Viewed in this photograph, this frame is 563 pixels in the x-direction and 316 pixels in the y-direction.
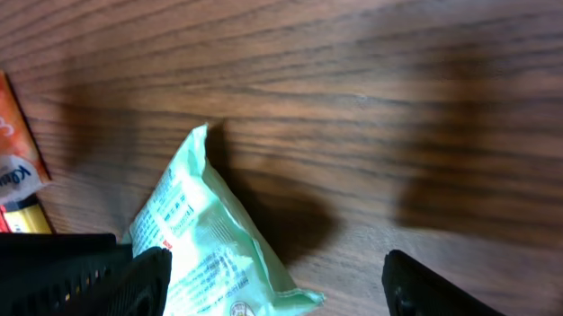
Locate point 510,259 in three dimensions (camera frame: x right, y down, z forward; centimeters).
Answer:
(7.6, 3.4, 9.7)

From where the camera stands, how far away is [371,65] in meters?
0.10

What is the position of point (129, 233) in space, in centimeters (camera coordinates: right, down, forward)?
(-8.7, 4.3, 16.4)

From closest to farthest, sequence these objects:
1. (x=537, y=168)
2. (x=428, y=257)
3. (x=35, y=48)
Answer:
(x=537, y=168) → (x=428, y=257) → (x=35, y=48)

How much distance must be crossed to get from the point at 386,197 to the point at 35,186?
0.21 metres

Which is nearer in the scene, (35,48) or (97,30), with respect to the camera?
(97,30)

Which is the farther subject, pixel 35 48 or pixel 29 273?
pixel 35 48

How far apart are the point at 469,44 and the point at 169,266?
117mm

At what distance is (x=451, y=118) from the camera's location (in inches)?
3.58

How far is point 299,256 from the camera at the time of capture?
5.15 inches

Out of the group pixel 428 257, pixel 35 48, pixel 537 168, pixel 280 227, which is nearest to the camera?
pixel 537 168

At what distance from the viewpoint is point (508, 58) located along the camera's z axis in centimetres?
8.1

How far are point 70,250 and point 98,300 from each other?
0.333 ft

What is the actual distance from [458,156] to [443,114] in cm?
1.5

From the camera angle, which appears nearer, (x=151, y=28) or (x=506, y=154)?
(x=506, y=154)

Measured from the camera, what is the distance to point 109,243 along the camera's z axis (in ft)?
0.52

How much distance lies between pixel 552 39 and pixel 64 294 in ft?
0.70

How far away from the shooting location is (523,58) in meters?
0.08

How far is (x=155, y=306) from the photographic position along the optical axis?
0.281ft

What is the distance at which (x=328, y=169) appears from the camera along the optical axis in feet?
0.37

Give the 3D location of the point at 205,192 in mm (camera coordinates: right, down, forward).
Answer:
(-31, 14, 117)

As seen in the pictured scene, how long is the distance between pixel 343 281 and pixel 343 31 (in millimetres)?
100

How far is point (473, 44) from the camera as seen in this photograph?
3.27 inches
